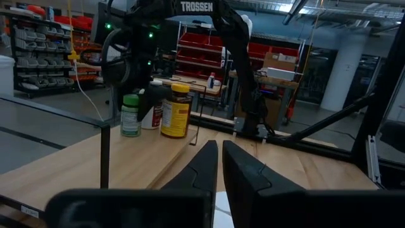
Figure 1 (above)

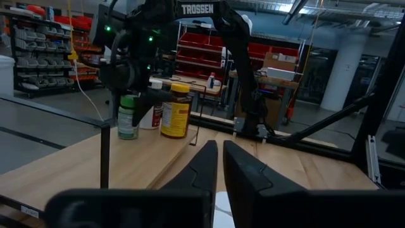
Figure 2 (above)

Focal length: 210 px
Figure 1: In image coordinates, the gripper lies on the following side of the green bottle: right.
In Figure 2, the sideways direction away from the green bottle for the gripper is right.
